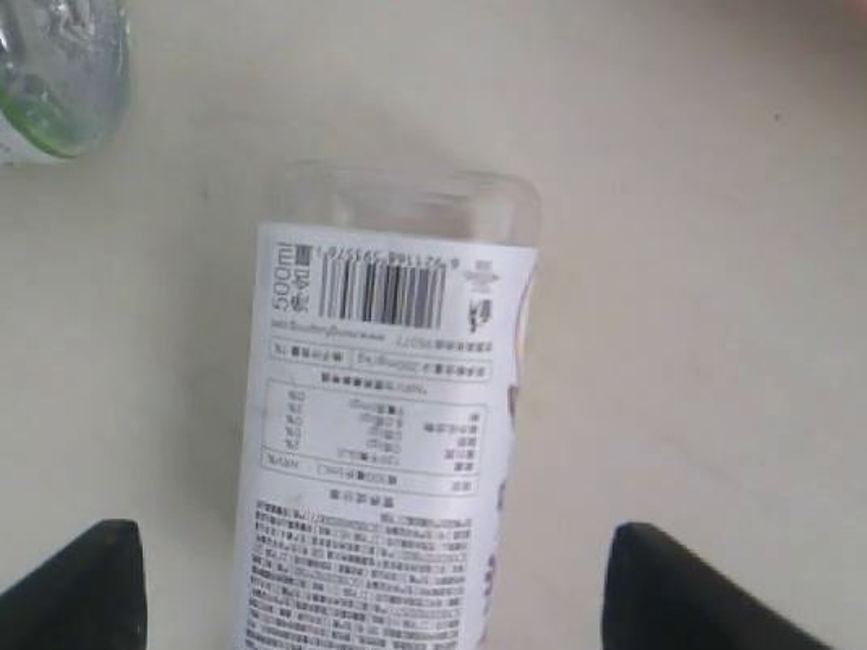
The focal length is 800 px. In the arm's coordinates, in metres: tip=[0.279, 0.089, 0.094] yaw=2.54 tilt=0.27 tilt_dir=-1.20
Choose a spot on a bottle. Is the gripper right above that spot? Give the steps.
Bottle: pixel (396, 279)
Spot straight below the gripper: (424, 483)
Error right in the image ≈ -0.008 m
Error up in the image ≈ 0.040 m
Image right, in the arm's axes = (cos(yaw), sin(yaw)) = (cos(2.54), sin(2.54)) = (-0.824, 0.566)
Image up, in the arm's axes = (-sin(yaw), cos(yaw)) = (-0.566, -0.824)
Move = error right × image right + error up × image up = -0.008 × (-0.824, 0.566) + 0.040 × (-0.566, -0.824) = (-0.016, -0.037) m
Target = tip + move = (0.279, 0.089) + (-0.016, -0.037) = (0.263, 0.052) m
Length of the move = √((-0.016)² + (-0.037)²) = 0.040 m
Lined up (within 0.02 m)? 0.040 ≥ 0.02, so no
